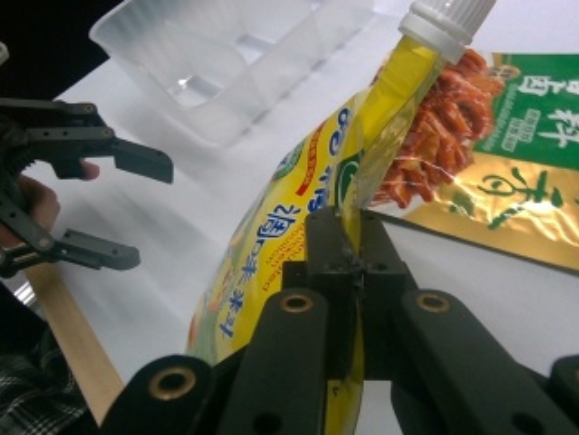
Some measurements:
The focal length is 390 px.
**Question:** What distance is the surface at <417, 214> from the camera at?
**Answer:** Around 23.8 centimetres.

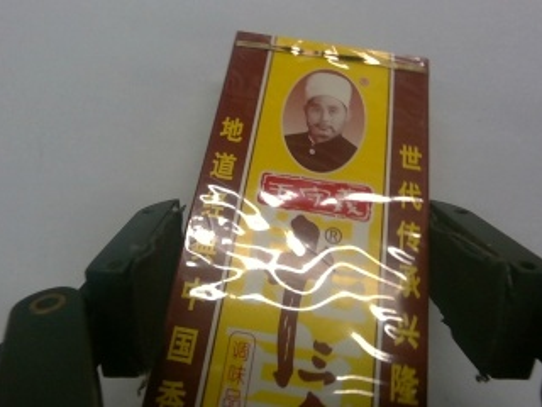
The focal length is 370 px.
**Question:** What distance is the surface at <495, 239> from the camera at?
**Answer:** Around 7.1 centimetres.

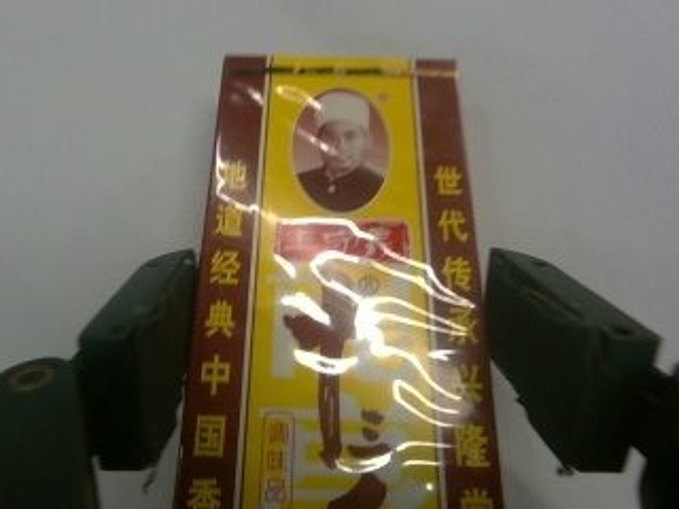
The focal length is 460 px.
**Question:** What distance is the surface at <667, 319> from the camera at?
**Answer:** Around 12.5 centimetres.

